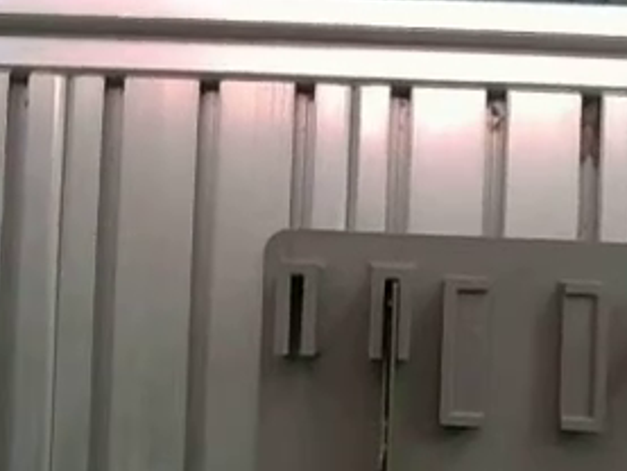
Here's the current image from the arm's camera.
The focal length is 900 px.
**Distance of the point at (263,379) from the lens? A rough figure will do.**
0.37 meters

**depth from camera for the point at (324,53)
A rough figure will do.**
0.38 meters

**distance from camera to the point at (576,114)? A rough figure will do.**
0.37 meters

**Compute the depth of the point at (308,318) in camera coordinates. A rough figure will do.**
0.34 meters

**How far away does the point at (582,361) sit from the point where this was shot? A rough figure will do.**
0.34 meters

